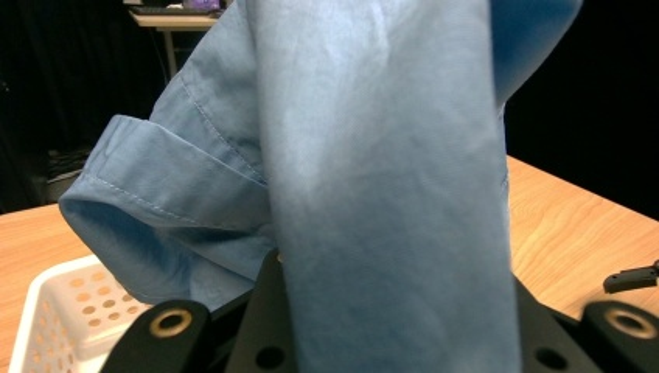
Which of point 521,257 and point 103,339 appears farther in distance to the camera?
point 521,257

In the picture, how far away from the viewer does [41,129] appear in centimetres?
152.1

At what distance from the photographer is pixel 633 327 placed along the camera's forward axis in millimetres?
66

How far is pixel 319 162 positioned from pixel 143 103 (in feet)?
6.34

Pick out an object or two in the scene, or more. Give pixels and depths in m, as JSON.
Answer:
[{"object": "basket", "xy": [53, 310], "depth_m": 0.252}, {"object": "shirt", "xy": [373, 179], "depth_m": 0.058}]

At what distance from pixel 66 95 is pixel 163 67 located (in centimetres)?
45.6

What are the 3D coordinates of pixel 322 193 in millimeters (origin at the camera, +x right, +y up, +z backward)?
(-1, -1, -63)

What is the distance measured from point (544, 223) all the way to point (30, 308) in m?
0.56

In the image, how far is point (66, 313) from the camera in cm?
26.3

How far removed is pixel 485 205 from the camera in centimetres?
5.5

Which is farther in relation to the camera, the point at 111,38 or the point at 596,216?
the point at 111,38

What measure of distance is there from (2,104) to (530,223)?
5.366 ft

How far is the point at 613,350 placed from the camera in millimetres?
61

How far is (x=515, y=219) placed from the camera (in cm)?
47.4

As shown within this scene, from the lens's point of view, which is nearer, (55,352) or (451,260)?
(451,260)

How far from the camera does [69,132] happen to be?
1.64 meters

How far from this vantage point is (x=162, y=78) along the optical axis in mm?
1670

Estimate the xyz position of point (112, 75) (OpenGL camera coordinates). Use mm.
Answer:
(-1033, 532, -1594)
